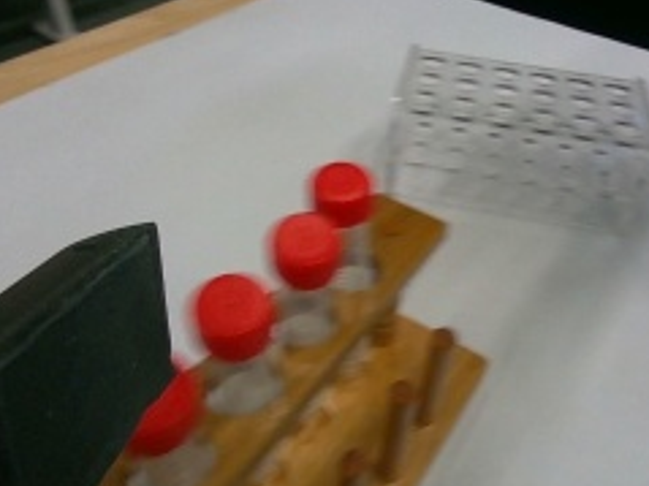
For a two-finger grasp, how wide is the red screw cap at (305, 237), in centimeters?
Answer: 1.9 cm
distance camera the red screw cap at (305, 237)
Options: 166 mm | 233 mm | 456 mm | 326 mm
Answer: 166 mm
